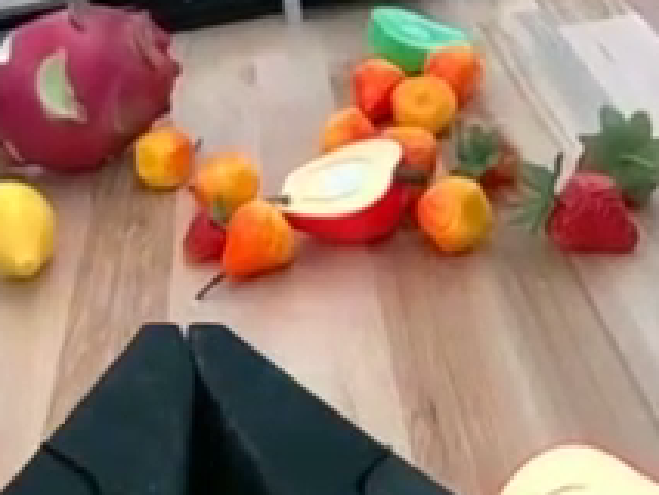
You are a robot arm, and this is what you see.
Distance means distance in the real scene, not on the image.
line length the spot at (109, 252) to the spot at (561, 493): 10.0 inches
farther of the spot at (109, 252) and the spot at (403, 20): The spot at (403, 20)
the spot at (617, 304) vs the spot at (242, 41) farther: The spot at (242, 41)
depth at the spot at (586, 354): 15.3 inches
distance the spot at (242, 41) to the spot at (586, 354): 14.4 inches
